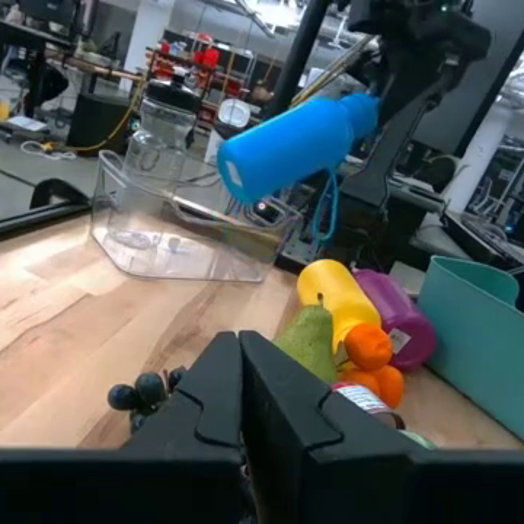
If one person said the black lid is left of the yellow bottle at pixel column 326, row 281 and another said the yellow bottle at pixel column 326, row 281 is left of the black lid, which claim would be wrong, the first claim or the second claim? Return JSON.
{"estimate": "the second claim"}
If the yellow bottle at pixel column 326, row 281 and the black lid swapped places, on which side of the yellow bottle at pixel column 326, row 281 would the black lid then be in the image, left or right? Return JSON.
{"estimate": "right"}
